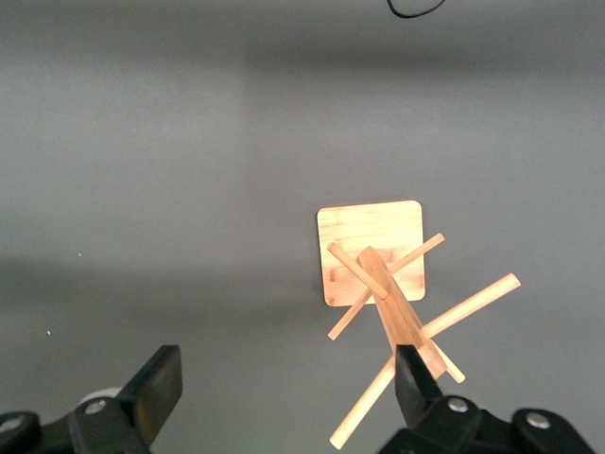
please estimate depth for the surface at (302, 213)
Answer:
Roughly 58.3 centimeters
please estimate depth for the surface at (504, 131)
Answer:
Roughly 55.0 centimeters
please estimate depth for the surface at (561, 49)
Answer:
Roughly 52.9 centimeters
